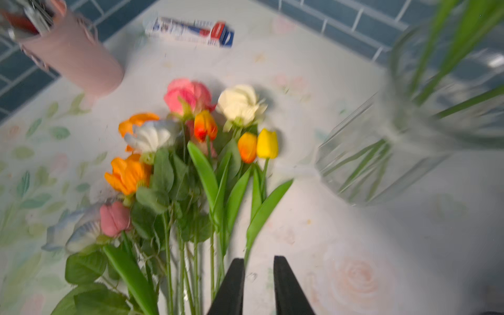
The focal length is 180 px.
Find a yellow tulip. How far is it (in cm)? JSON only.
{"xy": [266, 139], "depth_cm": 25.5}
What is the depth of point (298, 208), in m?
0.27
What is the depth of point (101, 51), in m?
0.33
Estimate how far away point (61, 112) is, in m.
0.36
